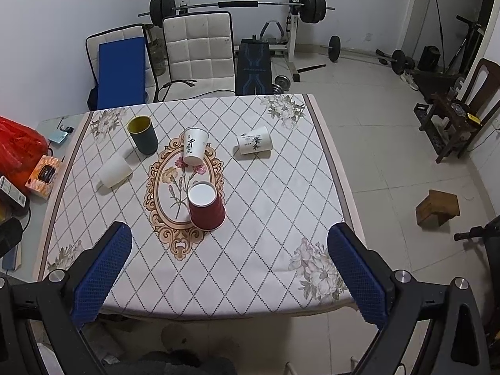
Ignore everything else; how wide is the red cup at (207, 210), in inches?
3.0 in
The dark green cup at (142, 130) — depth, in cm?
70.0 cm
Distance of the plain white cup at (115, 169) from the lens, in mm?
670 mm
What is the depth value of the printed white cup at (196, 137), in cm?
73.7 cm
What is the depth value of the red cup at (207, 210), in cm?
51.8 cm
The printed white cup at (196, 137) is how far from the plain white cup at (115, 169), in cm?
26.7 cm
